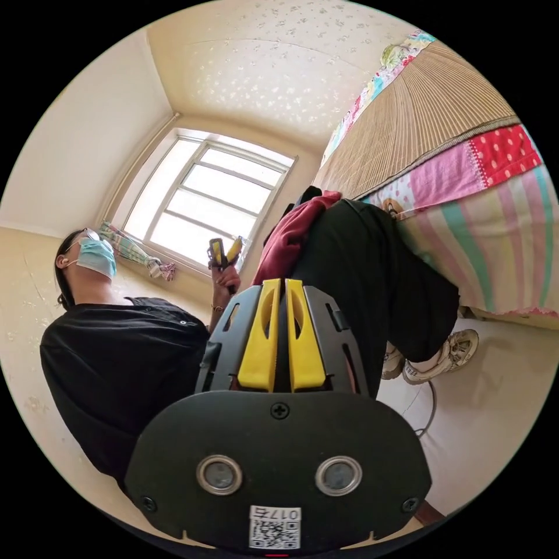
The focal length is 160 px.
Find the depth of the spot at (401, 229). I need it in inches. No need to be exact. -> 12 in
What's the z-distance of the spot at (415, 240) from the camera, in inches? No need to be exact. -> 12 in
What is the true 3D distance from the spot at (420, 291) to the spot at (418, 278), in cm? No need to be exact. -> 3 cm
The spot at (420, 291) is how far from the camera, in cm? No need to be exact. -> 31 cm
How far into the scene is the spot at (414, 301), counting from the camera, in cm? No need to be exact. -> 31 cm
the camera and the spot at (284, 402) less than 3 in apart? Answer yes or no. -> yes
